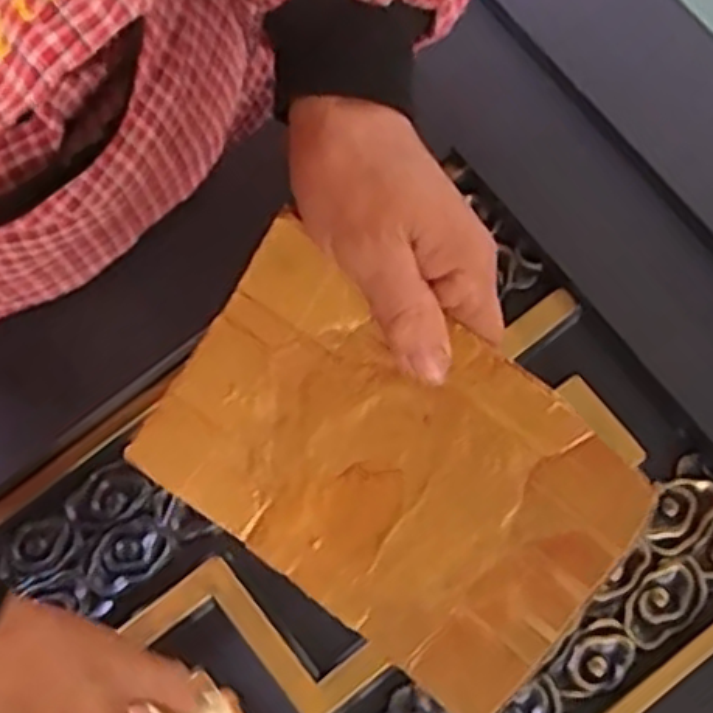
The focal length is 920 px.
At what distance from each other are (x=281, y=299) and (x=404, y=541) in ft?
0.329

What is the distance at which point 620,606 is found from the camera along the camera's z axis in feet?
1.383

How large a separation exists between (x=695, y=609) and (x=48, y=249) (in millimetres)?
331

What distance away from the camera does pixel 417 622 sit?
0.327 m

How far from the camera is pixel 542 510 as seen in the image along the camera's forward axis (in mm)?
318

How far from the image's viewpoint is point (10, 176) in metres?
0.377

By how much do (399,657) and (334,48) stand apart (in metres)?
0.216

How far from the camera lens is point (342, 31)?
33.2 centimetres

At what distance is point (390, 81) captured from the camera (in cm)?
33.9

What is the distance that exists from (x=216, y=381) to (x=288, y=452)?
0.038 metres

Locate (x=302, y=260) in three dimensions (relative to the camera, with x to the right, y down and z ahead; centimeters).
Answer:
(-1.9, -3.3, 34.1)

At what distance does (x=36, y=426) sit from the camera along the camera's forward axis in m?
0.465

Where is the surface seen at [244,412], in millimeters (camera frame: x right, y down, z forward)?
(-42, 23, 348)

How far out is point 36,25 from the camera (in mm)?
260

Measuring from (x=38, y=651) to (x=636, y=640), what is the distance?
26.3cm

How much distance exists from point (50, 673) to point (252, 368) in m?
0.138

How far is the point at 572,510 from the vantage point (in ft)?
1.025

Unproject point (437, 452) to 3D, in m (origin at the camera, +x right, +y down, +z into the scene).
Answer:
(0.030, 0.036, 0.334)
